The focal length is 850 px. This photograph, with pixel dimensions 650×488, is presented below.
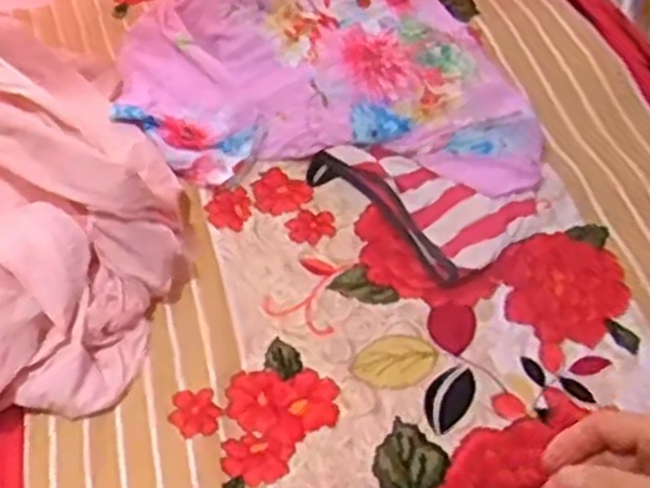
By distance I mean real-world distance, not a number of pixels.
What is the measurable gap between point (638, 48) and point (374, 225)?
1.195ft

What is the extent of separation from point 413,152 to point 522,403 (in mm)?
258

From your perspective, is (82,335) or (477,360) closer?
(82,335)

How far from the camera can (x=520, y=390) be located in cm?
68.6

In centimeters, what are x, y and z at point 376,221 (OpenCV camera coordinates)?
(4.2, -2.0, 76.6)

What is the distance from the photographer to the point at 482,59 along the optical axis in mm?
862

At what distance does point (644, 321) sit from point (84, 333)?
436 millimetres

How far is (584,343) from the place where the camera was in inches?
28.04

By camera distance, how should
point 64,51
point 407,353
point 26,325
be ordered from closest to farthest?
point 26,325 < point 407,353 < point 64,51

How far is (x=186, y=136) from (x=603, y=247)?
0.372 metres

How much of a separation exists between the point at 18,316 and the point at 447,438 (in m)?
0.325

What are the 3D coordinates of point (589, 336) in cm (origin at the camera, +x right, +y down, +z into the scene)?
(20.1, 7.1, 71.9)

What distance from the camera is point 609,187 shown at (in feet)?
2.677

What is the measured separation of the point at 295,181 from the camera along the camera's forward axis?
0.799 metres

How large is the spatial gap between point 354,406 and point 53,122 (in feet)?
1.036

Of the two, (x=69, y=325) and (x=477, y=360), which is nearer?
(x=69, y=325)

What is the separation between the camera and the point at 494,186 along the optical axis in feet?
2.624

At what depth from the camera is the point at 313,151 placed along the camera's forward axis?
2.639 feet

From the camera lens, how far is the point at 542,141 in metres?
0.824

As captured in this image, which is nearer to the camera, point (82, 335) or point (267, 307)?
point (82, 335)

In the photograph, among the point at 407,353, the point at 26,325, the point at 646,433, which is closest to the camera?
the point at 646,433

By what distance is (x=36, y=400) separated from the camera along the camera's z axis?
0.607m

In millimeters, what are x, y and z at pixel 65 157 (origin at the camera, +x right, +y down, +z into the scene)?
(-199, -66, 634)
